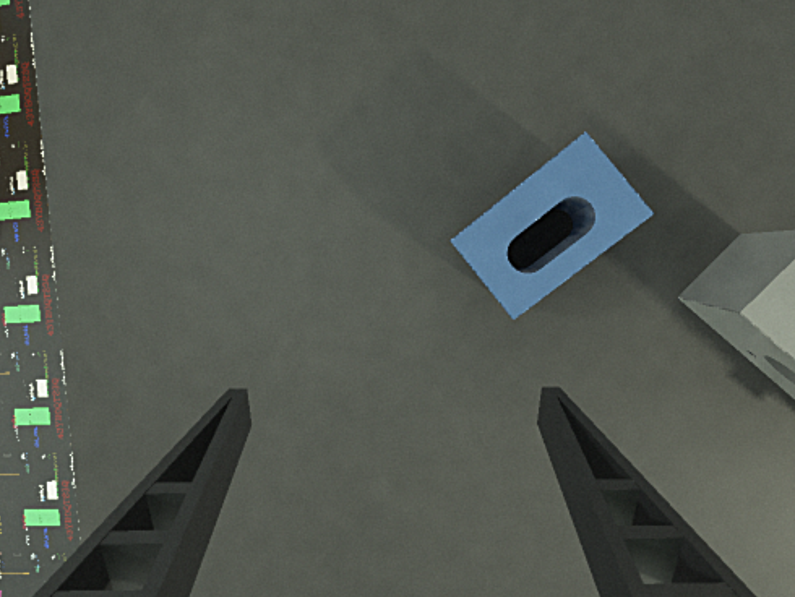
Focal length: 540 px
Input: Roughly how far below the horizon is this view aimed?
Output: 79 deg
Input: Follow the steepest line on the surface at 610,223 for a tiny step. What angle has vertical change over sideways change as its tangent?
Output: 0 deg
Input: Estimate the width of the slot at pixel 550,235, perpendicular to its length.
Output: 0.015 meters
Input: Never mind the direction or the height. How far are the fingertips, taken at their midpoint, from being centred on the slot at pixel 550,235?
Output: 0.050 meters
